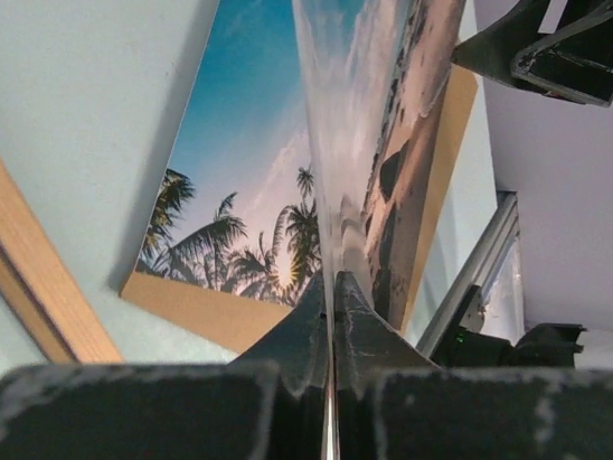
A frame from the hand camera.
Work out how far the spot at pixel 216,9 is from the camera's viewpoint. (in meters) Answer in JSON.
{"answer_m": 0.268}

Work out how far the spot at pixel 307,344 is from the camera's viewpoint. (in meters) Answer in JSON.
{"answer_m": 0.088}

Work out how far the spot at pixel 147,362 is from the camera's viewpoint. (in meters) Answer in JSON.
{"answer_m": 0.255}

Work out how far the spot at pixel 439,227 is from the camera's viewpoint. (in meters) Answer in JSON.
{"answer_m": 0.532}

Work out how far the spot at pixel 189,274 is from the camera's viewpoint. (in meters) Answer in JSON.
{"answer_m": 0.267}

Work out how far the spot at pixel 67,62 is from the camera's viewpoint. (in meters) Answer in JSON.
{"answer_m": 0.211}

